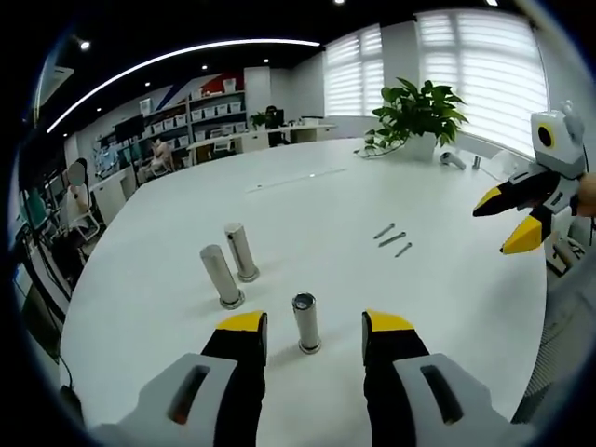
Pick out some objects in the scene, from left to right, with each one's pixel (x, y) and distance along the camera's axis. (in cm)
- white storage bin: [196, 115]; 369.3 cm
- white storage bin: [229, 85]; 376.5 cm
- white office desk: [249, 142]; 259.4 cm
- green potted plant: [258, 120]; 290.6 cm
- white window blind: [353, 70]; 272.0 cm
- green potted plant: [415, 119]; 59.7 cm

